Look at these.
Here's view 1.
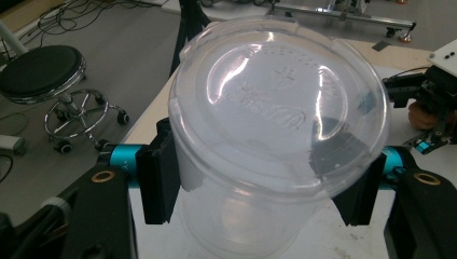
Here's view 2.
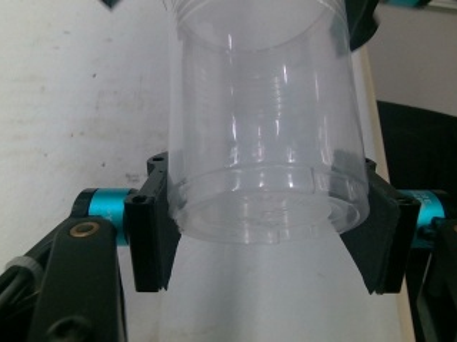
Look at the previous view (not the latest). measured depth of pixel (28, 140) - 1.3 meters
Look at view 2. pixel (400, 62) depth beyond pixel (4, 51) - 0.9 meters
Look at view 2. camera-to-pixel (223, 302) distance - 0.2 meters
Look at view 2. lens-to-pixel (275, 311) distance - 0.2 meters
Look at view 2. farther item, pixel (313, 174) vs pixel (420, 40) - Pixel (420, 40)
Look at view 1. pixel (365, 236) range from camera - 0.3 meters
